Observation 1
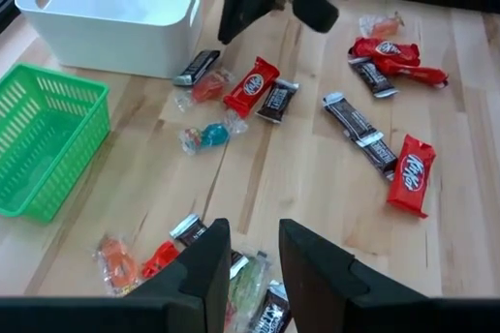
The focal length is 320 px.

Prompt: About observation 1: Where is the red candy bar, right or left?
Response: right

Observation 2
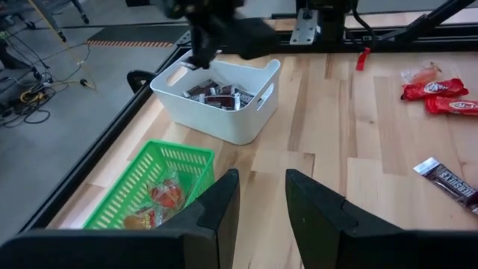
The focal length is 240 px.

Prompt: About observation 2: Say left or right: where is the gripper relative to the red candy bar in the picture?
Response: left

